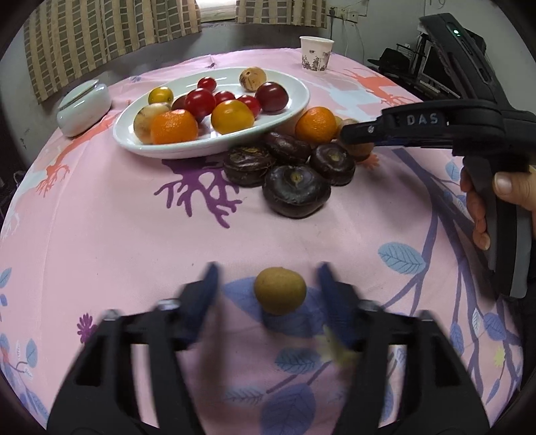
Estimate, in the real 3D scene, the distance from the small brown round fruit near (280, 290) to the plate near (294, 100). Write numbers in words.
twenty-three centimetres
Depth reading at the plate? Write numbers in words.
twenty-four centimetres
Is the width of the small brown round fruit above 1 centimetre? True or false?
true
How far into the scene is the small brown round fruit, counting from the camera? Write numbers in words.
nine centimetres
